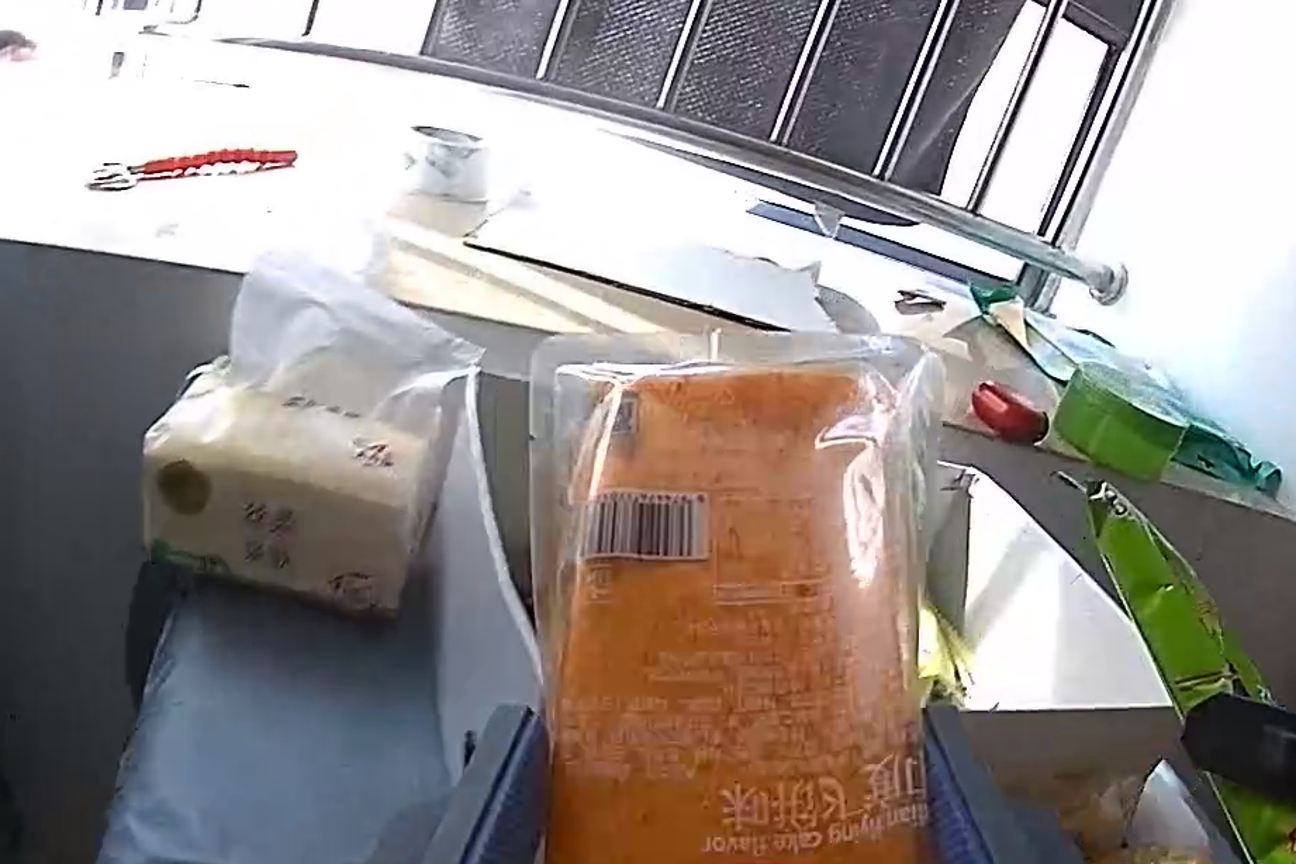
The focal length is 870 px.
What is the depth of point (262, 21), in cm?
66.9
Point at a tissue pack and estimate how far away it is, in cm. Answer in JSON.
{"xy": [296, 498], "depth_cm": 34.4}
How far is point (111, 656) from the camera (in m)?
0.479
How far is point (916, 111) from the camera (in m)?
0.873
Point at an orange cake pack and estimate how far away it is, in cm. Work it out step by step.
Position in the image: (731, 722)
Edge pixels: (546, 716), (920, 716)
Span in the image = 920 - 546 = 374 px
True span ~ 5.0 cm
Distance = focal length * true span / span in the image = 870 * 5.0 / 374 = 11.6 cm
